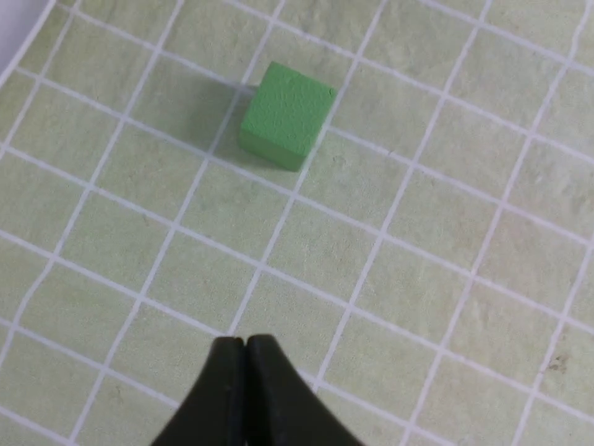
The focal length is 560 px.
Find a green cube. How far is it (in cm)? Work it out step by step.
Position in the image: (288, 114)
Edges: (265, 159), (305, 75)
Apparent size = √((305 − 265)² + (159 − 75)²) = 93 px
Actual size ≈ 4.5 cm
Depth = focal length × actual size ÷ apparent size = 560 × 4.5 ÷ 93 = 27.1 cm
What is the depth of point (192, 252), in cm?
29.1
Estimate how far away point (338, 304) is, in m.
0.287
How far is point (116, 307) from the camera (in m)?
0.289
